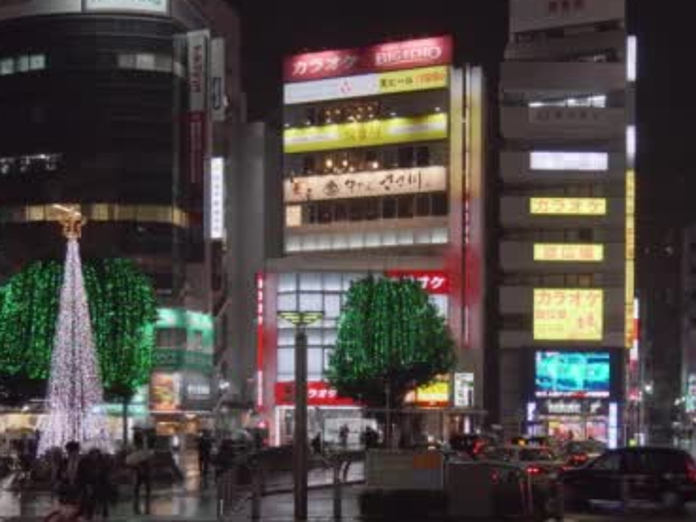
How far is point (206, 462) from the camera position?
158ft

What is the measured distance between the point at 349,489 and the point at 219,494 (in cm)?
1396

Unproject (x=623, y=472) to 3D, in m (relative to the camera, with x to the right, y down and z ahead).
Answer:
(6.92, 5.31, 34.72)

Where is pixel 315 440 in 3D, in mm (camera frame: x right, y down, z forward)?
(-1465, 8185, 63155)

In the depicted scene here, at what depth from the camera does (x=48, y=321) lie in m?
56.0

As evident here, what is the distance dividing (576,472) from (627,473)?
1.33 metres

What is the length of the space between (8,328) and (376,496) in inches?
1196

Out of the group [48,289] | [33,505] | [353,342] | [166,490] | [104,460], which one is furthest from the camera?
[353,342]

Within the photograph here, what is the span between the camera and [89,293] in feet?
185

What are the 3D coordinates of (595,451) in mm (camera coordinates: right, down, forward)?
(8610, 6638, 48139)

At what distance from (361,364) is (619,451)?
4006 cm

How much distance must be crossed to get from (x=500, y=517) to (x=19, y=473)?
18.2m

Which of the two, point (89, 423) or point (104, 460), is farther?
point (89, 423)

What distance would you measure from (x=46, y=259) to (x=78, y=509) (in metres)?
46.7

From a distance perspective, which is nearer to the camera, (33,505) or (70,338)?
(33,505)

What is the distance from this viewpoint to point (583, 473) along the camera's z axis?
34.6 m

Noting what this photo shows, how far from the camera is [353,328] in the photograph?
74646 millimetres

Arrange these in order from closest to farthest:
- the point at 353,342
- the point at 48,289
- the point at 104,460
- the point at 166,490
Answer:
the point at 104,460, the point at 166,490, the point at 48,289, the point at 353,342

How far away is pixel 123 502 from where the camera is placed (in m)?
36.6

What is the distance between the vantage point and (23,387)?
186 ft

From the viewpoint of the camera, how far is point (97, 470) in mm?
26092

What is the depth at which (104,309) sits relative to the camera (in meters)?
56.6

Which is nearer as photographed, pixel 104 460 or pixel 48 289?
pixel 104 460
